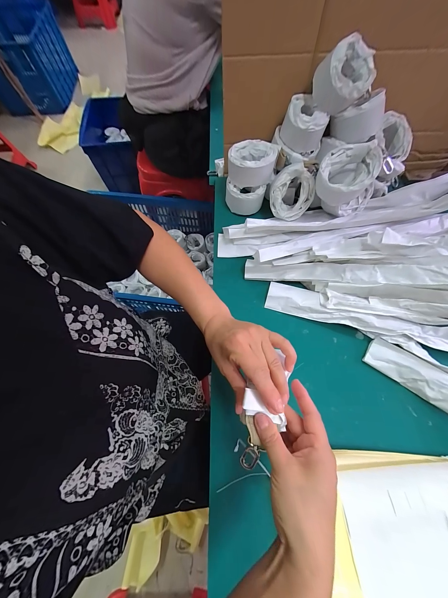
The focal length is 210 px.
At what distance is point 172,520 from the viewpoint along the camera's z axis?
834 mm

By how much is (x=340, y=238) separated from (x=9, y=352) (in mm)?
622

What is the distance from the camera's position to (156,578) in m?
0.793

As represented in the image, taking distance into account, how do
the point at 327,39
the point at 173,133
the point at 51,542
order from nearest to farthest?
the point at 51,542 → the point at 327,39 → the point at 173,133

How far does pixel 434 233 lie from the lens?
0.434 metres

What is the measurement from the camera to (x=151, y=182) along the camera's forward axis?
954mm

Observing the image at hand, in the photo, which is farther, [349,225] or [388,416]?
[349,225]

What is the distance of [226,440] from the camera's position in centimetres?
33.8

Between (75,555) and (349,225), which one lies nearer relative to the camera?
(75,555)

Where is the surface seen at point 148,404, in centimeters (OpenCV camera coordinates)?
(-9.3, 12.9, 25.9)

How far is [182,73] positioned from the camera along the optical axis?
0.616 m

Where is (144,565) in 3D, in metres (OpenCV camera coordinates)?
(-0.298, 0.997, 0.791)

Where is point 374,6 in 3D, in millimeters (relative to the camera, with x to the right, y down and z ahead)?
(261, -507, 366)

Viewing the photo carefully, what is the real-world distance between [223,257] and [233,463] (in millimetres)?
361

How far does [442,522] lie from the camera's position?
11.63 inches

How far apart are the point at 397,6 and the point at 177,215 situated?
2.802 feet

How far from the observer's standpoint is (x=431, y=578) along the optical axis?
10.60 inches

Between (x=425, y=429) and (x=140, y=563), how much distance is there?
1107 mm

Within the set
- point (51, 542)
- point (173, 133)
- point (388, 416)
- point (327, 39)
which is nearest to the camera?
point (51, 542)

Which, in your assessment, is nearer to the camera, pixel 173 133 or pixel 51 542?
pixel 51 542

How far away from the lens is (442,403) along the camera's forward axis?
0.338 meters

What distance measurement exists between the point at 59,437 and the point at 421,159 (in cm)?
99.2

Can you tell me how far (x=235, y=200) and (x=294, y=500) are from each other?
18.78 inches
